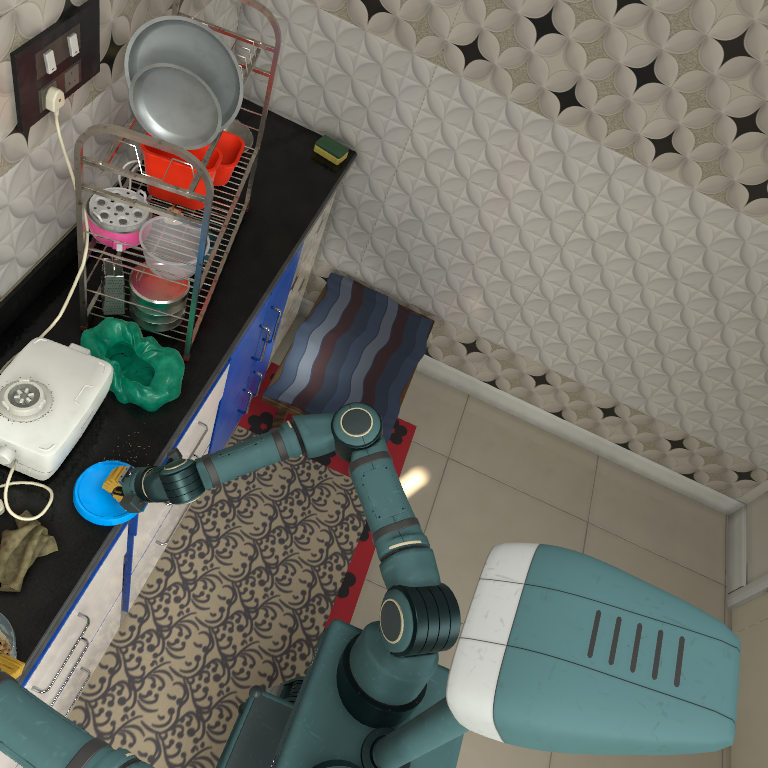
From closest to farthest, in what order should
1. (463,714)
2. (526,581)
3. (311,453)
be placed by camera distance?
1. (463,714)
2. (526,581)
3. (311,453)

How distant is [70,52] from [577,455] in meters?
2.361

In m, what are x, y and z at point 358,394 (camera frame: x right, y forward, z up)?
(-0.086, 2.486, -0.035)

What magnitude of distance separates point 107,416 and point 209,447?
626mm

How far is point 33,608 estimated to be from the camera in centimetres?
134.4

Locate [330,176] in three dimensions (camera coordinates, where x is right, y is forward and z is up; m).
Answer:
(-0.166, 2.292, 0.645)

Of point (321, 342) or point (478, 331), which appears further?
point (478, 331)

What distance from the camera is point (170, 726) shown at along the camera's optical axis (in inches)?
80.59

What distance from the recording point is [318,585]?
2.405 meters

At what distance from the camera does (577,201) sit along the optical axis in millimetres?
2283

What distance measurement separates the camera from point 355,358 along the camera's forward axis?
2.572 m

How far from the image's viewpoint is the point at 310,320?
2608 millimetres

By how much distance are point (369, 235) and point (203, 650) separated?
1.476 metres

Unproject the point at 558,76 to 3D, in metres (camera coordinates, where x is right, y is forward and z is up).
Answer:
(0.480, 2.026, 0.845)

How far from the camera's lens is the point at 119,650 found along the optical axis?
2119 millimetres

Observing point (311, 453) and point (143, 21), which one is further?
point (143, 21)

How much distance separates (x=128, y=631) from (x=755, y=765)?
2.013 meters

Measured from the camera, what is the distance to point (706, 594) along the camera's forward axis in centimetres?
285.1

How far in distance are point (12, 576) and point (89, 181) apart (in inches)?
36.29

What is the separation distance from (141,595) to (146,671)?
22.3 centimetres

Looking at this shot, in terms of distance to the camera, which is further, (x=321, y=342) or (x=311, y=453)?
(x=321, y=342)

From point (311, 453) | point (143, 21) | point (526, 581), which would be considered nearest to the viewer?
point (526, 581)

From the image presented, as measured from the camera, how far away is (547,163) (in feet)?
7.291
